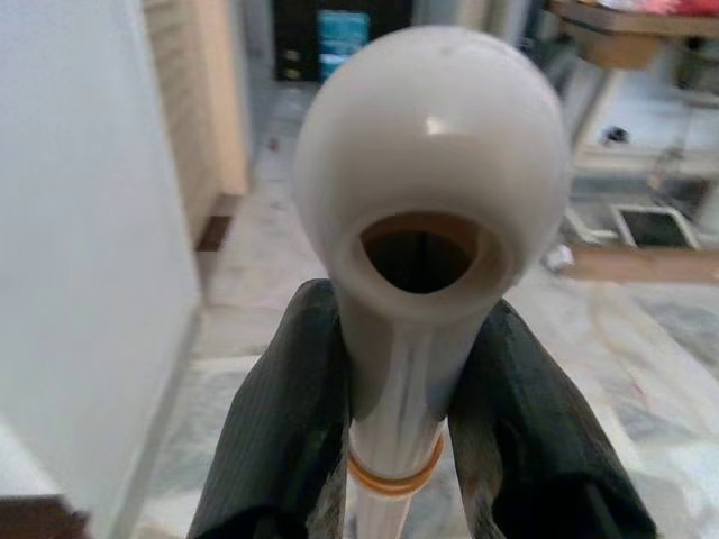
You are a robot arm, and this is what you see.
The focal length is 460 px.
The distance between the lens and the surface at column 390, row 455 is 9.7 cm.
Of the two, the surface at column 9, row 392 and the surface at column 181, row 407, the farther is the surface at column 181, row 407.
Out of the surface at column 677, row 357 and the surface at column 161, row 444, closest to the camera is the surface at column 161, row 444.
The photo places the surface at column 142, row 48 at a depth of 74.1 cm.
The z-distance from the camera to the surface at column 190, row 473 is 81.4 cm.
